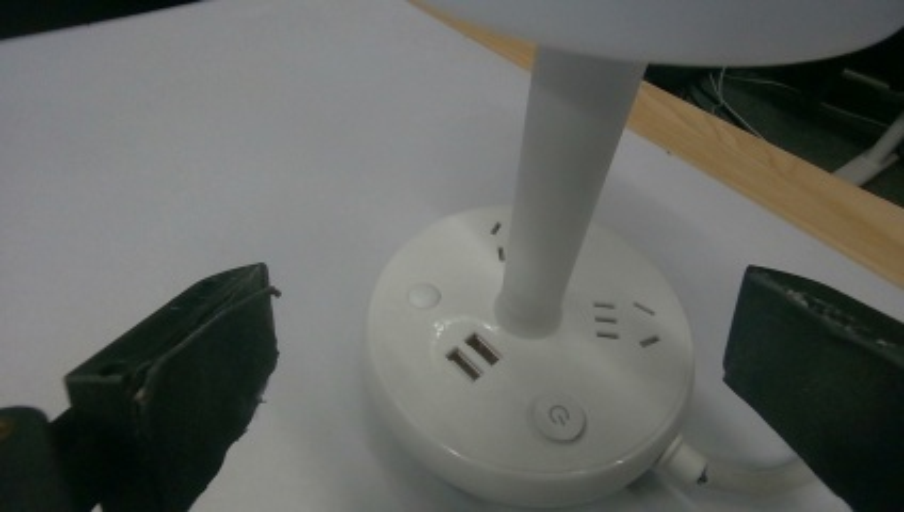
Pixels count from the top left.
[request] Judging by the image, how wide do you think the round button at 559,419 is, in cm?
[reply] I'd say 1.5 centimeters.
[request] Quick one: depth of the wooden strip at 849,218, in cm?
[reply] 27.3 centimeters from the camera.
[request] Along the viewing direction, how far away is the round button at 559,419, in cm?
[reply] That's 13.9 centimeters.
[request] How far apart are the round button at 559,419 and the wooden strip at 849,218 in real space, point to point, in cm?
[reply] Looks like 25.5 centimeters.
